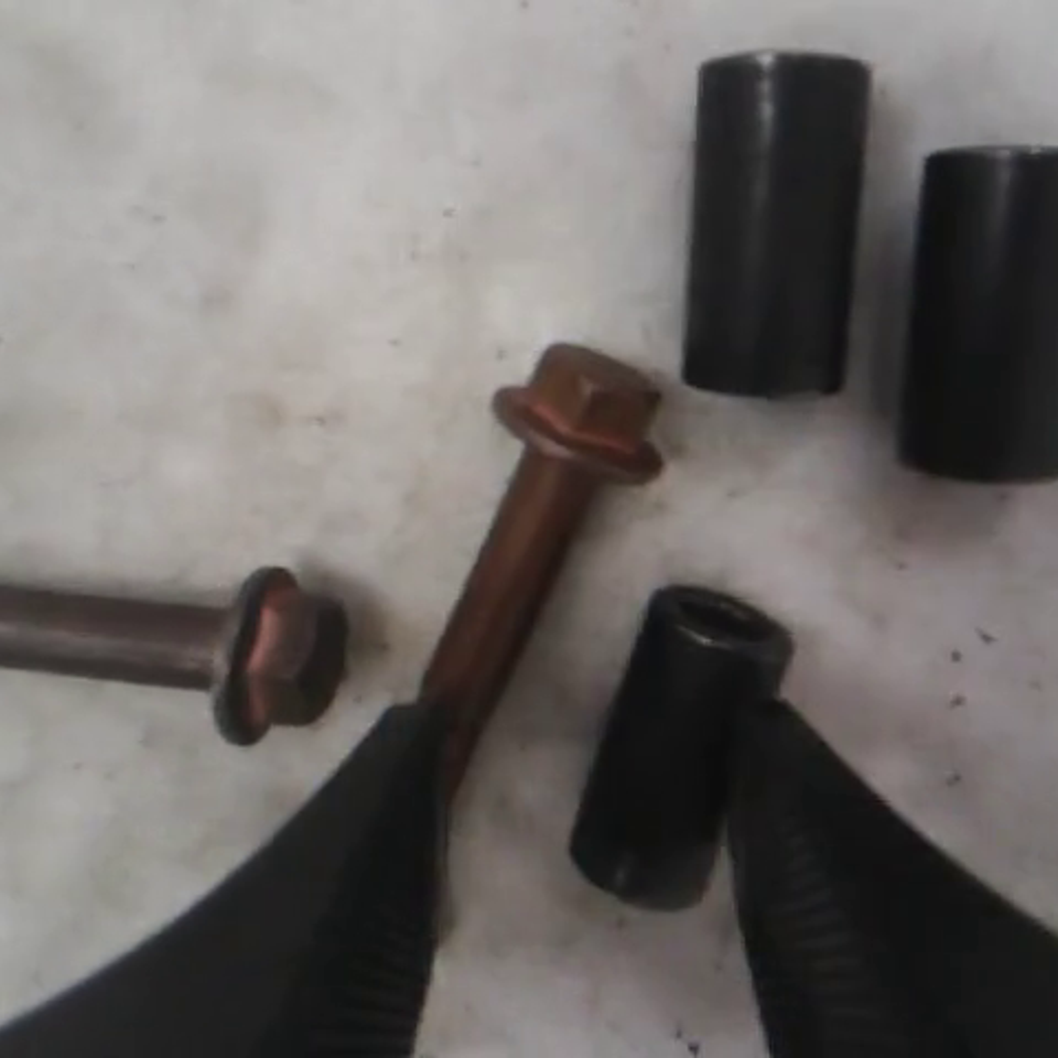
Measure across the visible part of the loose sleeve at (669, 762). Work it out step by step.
Real size ≈ 3.7 cm
Opposite edges: (620, 897), (731, 598)
Apparent size = √((731 − 620)² + (897 − 598)²) = 319 px
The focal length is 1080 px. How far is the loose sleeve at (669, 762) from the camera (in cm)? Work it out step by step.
Depth = focal length × real size / apparent size = 1080 × 3.7 / 319 = 12.5 cm
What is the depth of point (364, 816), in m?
0.09
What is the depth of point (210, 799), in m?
0.14
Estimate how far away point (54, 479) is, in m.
0.13
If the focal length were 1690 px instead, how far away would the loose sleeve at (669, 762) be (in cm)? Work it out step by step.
Depth = focal length × real size / apparent size = 1690 × 3.7 / 319 = 19.6 cm
